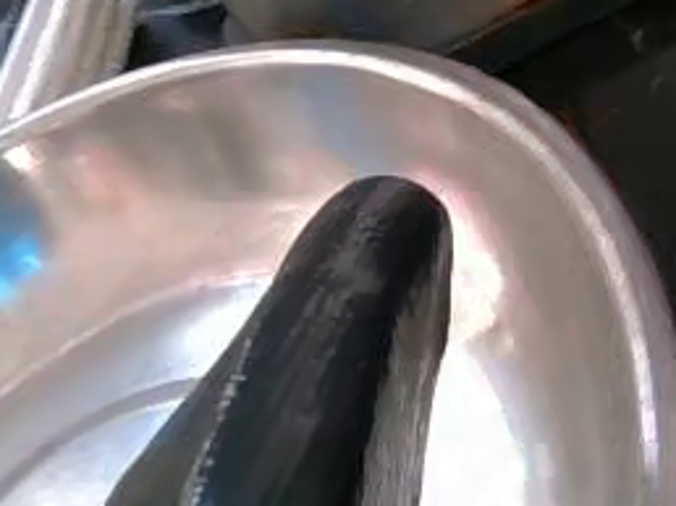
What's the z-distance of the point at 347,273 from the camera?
8.1 centimeters

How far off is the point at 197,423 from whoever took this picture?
6.8 centimeters

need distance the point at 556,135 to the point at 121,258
10.4 centimeters

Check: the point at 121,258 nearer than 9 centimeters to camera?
no

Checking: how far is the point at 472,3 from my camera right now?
20.9 centimeters

